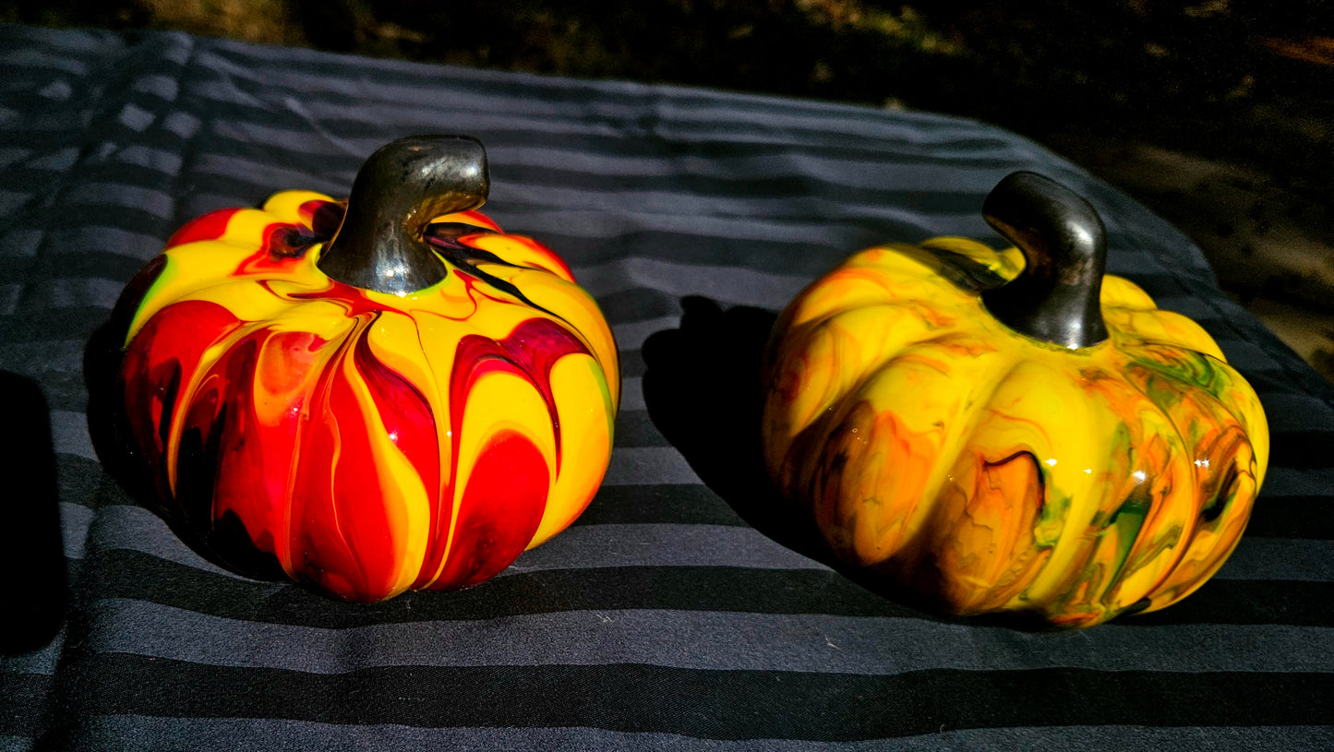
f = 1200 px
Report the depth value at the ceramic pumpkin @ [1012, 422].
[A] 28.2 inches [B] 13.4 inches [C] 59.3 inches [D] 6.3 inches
[B]
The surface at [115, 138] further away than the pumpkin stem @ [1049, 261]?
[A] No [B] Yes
[B]
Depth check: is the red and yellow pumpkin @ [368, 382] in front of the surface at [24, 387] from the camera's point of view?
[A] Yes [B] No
[A]
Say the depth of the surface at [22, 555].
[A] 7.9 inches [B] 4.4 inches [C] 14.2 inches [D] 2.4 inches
[C]
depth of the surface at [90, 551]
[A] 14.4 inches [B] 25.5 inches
[A]
